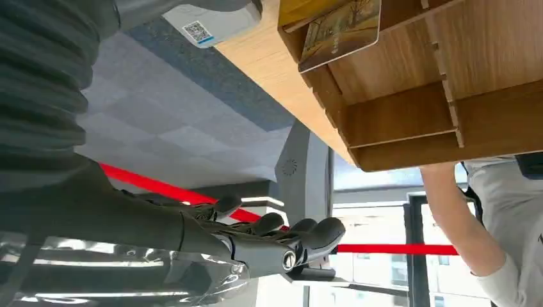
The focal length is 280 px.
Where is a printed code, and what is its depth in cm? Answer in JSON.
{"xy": [194, 29], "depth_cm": 27.5}
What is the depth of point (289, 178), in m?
1.402
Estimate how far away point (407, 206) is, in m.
3.300
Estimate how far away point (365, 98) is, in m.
0.294
